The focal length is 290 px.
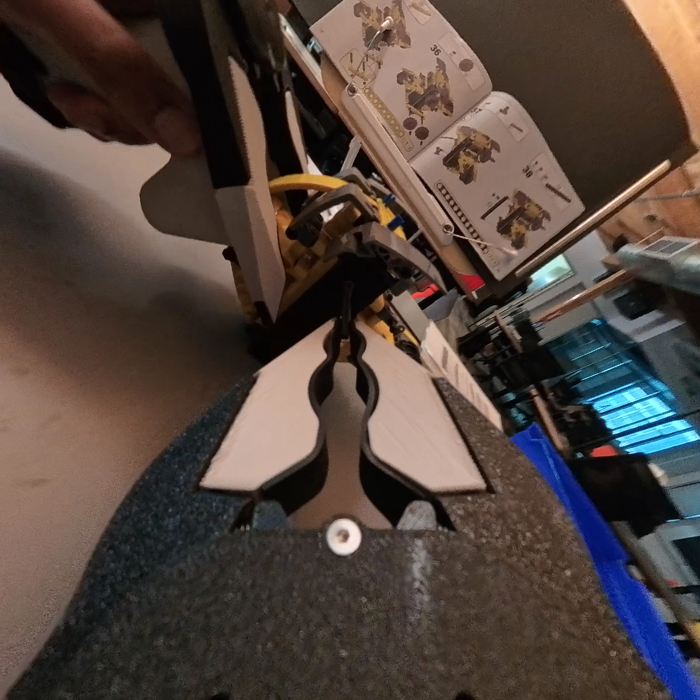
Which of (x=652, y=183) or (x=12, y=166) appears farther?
(x=652, y=183)

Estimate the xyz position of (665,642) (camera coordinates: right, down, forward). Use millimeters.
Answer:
(301, 279, 280)

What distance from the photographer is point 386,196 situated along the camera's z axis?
17.5cm

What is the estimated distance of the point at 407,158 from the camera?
35.5cm

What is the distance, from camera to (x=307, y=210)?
142 mm

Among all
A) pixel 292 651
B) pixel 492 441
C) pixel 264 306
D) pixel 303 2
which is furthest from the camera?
pixel 303 2

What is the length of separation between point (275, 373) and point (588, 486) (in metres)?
2.156

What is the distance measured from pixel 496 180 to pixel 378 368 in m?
0.360

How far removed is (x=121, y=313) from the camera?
151 mm

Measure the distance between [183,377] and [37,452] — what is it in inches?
2.46

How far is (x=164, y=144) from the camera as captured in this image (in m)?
0.119

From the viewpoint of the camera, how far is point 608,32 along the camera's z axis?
0.328m

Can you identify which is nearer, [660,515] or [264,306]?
[264,306]

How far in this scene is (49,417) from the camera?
4.33 inches

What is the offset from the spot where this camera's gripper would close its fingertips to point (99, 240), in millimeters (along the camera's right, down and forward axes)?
(-139, -46, 10)

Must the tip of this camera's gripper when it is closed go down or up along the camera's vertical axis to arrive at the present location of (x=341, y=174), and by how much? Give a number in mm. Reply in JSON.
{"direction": "up", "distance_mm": 88}

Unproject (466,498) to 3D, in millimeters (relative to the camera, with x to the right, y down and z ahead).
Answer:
(25, 32, 62)

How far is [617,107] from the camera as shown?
337 mm

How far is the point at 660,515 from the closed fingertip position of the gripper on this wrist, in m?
2.230

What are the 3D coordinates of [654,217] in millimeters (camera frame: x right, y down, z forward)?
(4987, -2164, 4808)

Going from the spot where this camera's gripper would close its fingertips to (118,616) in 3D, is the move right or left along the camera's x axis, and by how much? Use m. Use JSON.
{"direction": "left", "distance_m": 0.034}

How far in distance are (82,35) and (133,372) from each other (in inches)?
4.93

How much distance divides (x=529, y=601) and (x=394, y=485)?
3.1cm

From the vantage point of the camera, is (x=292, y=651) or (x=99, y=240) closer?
(x=292, y=651)

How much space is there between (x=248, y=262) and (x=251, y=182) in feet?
0.105

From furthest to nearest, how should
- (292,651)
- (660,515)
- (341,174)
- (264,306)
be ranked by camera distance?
1. (660,515)
2. (341,174)
3. (264,306)
4. (292,651)

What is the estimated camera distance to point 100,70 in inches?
4.15
